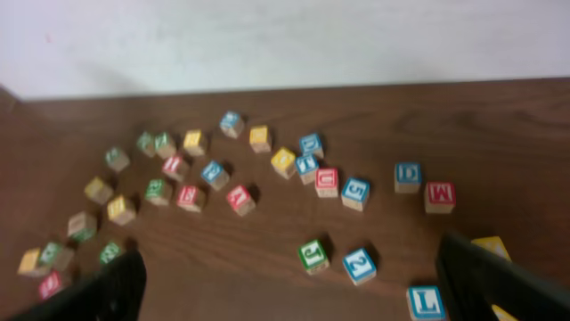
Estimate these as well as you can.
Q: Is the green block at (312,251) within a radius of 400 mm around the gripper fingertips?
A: yes
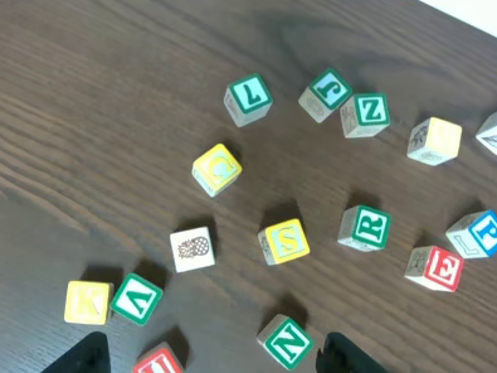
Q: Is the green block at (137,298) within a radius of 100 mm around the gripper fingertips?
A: no
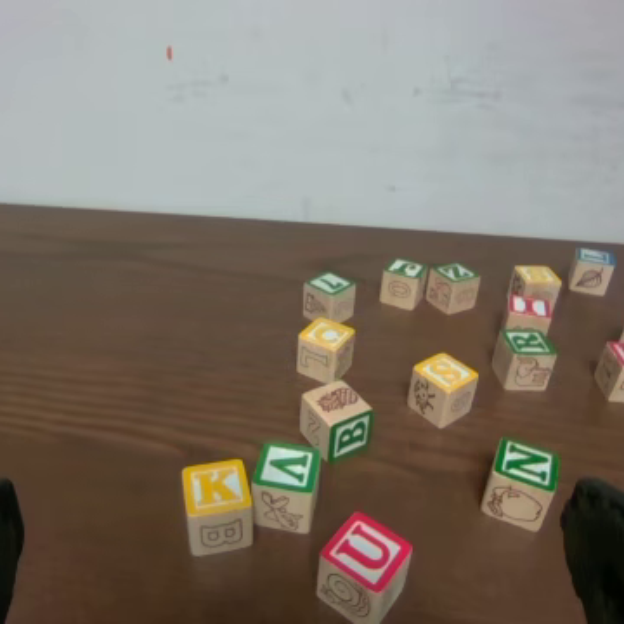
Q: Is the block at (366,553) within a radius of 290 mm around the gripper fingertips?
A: yes
